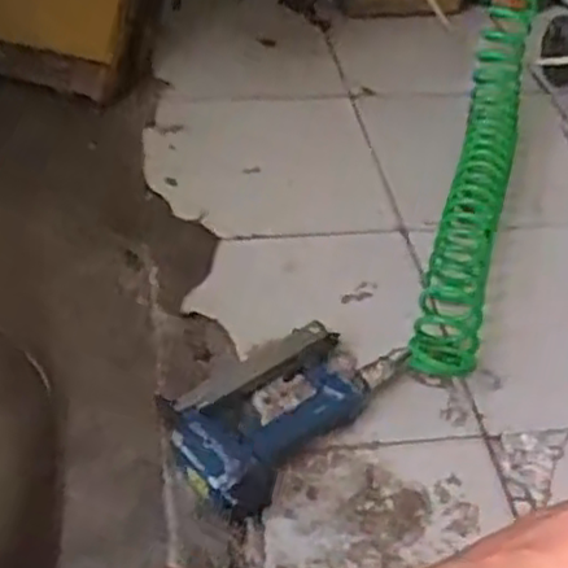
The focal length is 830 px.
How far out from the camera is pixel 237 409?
0.77 meters

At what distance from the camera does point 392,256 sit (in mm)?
930

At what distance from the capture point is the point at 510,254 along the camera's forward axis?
959 mm

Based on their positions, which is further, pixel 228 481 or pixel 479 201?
pixel 479 201

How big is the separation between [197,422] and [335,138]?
19.65 inches

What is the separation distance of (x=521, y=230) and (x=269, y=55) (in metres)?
0.49

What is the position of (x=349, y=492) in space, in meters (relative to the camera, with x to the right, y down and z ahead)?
(0.056, 0.179, 0.709)

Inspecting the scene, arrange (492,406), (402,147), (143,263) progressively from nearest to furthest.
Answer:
(492,406) < (143,263) < (402,147)

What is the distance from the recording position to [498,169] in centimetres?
103.7

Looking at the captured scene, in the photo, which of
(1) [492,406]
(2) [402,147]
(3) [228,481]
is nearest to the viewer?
(3) [228,481]

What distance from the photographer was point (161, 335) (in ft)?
2.74

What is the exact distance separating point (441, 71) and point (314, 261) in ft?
1.24

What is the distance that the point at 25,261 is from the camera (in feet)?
2.73

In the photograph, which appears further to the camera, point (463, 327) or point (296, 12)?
point (296, 12)

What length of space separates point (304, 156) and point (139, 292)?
292 mm

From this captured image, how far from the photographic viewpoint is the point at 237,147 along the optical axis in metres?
1.01

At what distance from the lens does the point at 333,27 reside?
4.349 feet

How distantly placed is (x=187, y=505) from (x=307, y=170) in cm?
45.3

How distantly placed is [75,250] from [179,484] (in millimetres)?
307

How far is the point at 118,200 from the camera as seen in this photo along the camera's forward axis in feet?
3.21

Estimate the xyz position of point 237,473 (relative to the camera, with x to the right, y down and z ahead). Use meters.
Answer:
(-0.038, 0.156, 0.673)

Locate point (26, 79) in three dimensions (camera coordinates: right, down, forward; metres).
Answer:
(-0.334, -0.265, 1.084)

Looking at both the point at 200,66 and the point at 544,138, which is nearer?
the point at 544,138
